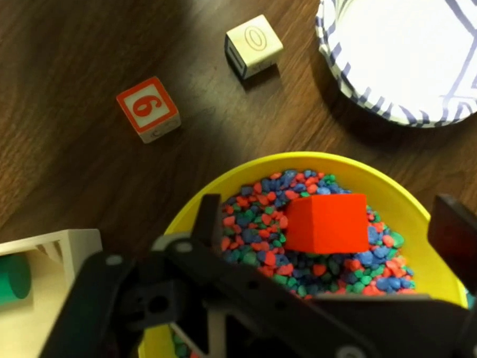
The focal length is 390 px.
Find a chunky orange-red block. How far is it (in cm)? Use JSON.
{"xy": [327, 216], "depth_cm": 19.3}
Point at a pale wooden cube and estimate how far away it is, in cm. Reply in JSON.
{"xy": [252, 45], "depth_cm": 27.0}
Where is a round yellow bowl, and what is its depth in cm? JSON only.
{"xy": [401, 210], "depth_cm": 22.8}
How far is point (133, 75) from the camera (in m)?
0.287
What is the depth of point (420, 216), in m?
0.222
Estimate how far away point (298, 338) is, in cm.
7.3
